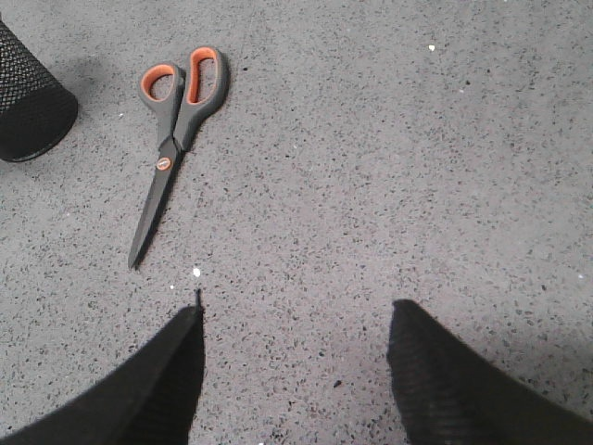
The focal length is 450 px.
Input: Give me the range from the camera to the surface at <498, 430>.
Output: 2.4 inches
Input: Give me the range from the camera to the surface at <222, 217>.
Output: 12.2 inches
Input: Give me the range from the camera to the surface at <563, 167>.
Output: 10.6 inches
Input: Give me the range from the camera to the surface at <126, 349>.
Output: 11.0 inches
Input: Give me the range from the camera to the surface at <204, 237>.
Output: 12.0 inches
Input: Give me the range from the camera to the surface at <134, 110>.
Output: 15.2 inches
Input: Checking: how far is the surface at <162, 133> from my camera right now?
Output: 13.8 inches
